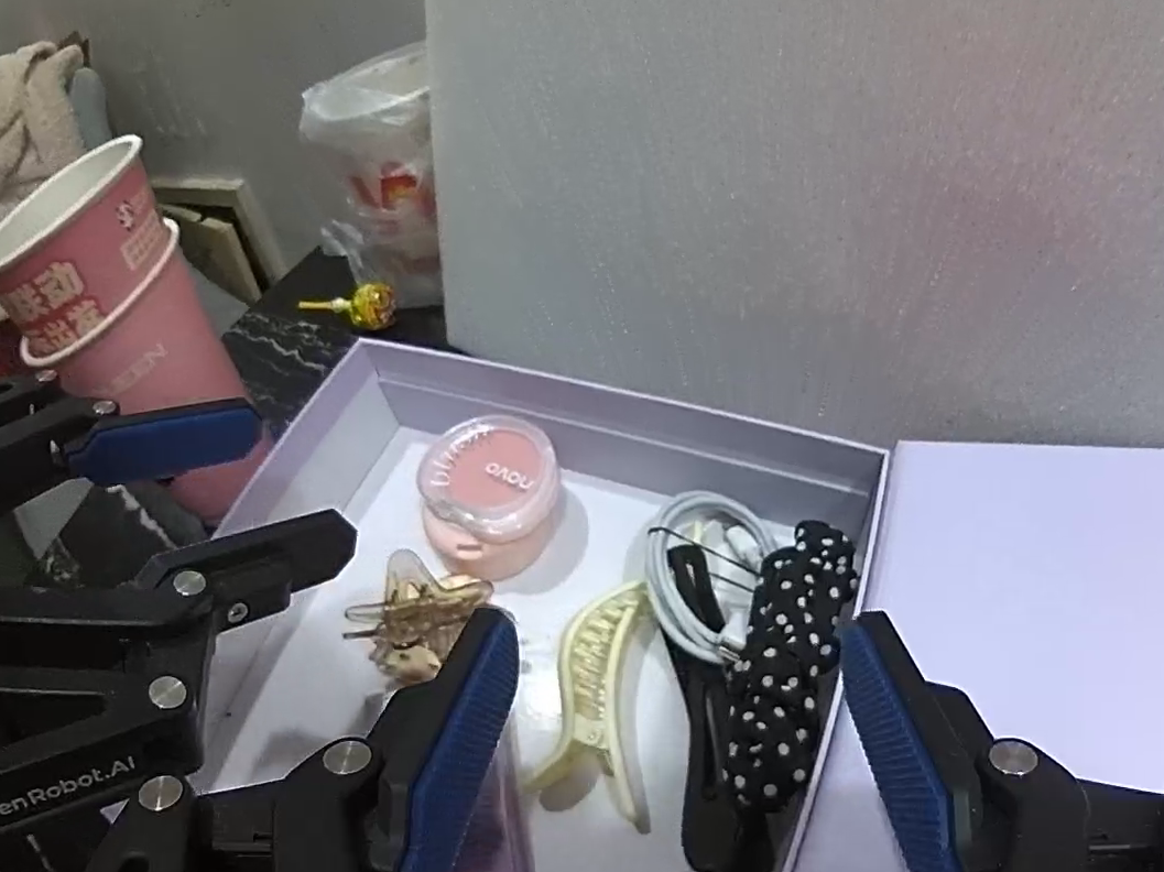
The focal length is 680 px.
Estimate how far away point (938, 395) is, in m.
0.211
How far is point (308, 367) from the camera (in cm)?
34.6
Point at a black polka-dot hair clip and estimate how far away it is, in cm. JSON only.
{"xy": [806, 587], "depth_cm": 19.7}
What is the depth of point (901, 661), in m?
0.097
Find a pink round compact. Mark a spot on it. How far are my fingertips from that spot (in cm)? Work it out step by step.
Where the fingertips would meet: pixel (686, 629), depth: about 12.9 cm
Pink round compact: pixel (488, 478), depth: about 24.6 cm
Forward = object depth - fingertip depth = 24.6 - 12.9 = 11.7 cm
Right of the fingertips: about -7.3 cm
Down from the fingertips: about -2.3 cm
Distance = sqrt(forward^2 + right^2 + down^2) = sqrt(11.7^2 + (-7.3)^2 + (-2.3)^2) = 14.0 cm
